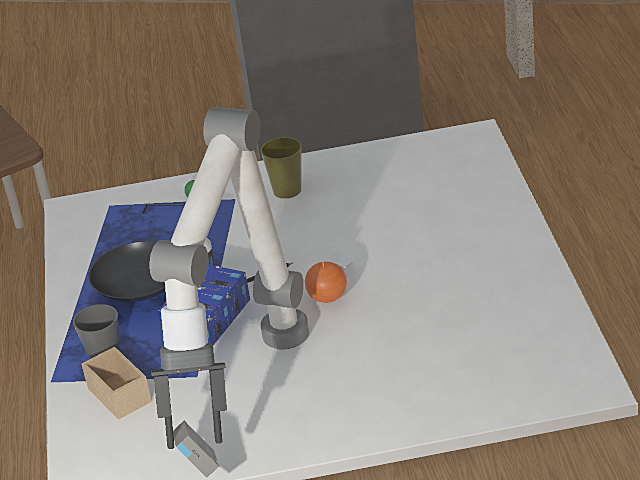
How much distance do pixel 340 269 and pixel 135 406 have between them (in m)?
0.463

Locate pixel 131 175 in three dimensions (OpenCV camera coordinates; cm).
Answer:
(-62.3, -21.3, 501.4)

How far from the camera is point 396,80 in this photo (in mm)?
4723

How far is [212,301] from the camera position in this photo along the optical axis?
276.7 centimetres

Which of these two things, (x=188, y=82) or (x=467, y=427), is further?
(x=188, y=82)

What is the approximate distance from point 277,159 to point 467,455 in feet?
3.558

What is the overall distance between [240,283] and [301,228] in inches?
10.64

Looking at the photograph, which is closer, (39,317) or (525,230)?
(525,230)

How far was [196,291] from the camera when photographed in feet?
7.827

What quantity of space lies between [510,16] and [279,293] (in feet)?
9.058

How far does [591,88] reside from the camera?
5.136m

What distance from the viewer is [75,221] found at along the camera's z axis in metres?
3.159

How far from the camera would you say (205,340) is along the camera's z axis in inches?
94.18

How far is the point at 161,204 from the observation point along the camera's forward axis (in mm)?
3167

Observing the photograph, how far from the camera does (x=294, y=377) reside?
2672 mm

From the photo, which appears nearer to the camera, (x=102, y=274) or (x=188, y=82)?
(x=102, y=274)

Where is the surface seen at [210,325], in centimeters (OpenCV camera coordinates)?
(-19.8, 15.5, 274.5)
